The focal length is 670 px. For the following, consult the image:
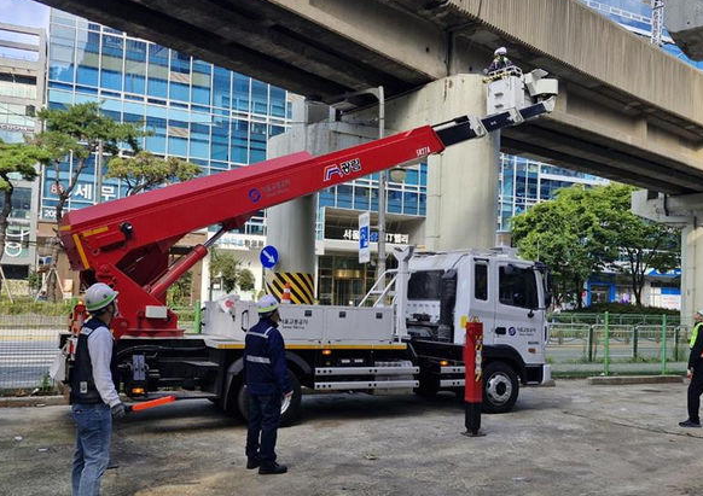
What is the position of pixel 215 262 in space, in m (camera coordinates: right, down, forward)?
(-8.86, 0.95, 43.74)

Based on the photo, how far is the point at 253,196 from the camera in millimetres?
9672

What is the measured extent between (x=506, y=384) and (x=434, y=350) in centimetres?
135

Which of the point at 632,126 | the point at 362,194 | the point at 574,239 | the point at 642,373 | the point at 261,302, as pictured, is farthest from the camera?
the point at 362,194

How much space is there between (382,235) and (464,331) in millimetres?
5249

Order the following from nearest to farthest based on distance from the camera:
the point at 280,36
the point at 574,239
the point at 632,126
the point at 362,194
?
the point at 280,36 < the point at 632,126 < the point at 574,239 < the point at 362,194

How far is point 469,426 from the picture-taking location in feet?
30.7

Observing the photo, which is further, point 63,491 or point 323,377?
point 323,377

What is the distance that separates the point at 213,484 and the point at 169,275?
11.9 feet

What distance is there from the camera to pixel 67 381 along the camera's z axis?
8.42 meters

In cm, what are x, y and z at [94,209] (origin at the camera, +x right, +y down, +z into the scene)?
(-339, -51, 887)

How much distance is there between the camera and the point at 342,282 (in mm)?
50139

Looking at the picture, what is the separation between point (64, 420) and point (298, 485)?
4.73 meters

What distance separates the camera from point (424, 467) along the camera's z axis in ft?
24.6

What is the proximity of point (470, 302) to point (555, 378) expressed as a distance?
7.50 meters

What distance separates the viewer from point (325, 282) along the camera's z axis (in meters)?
49.6

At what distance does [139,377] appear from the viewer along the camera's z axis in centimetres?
857

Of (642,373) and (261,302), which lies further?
(642,373)

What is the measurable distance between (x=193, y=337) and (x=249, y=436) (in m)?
2.74

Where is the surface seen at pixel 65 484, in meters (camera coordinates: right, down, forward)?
(-2.76, 2.29, 6.46)

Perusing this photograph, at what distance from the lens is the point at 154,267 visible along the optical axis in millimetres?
9410

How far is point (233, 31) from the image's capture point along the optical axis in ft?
46.3

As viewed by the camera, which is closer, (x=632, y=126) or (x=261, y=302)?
(x=261, y=302)
